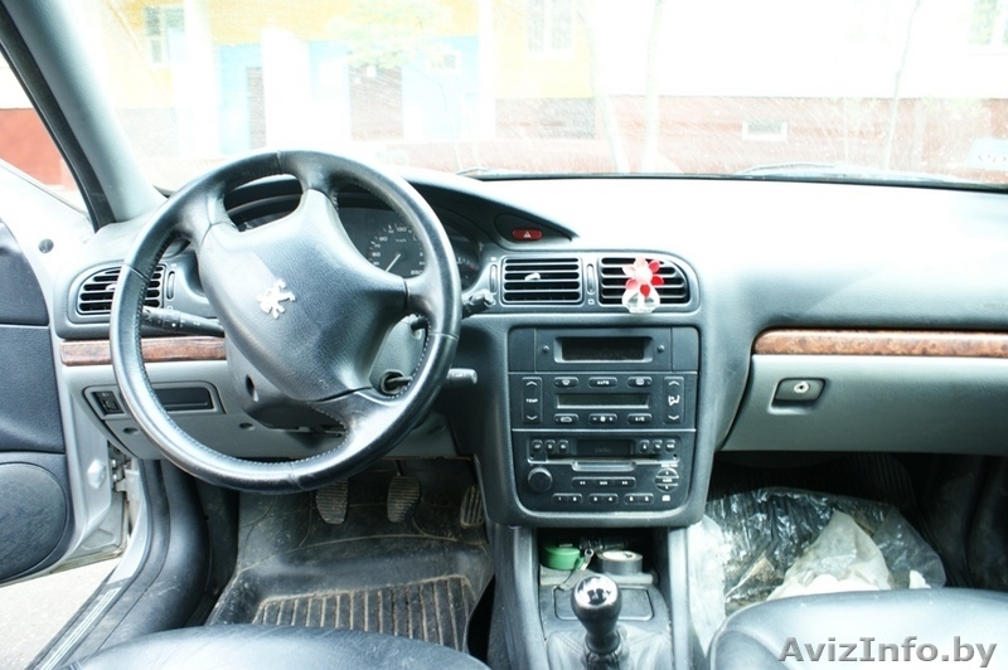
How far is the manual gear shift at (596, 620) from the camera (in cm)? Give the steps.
Edges: (596, 574), (595, 669)
Physical size ≈ 9.1 cm
Size in pixels = √((596 - 595)² + (669 - 574)²) = 95 px
Focal length ≈ 760 px
Depth = focal length · physical size / size in pixels = 760 · 9.1 / 95 = 72.8 cm
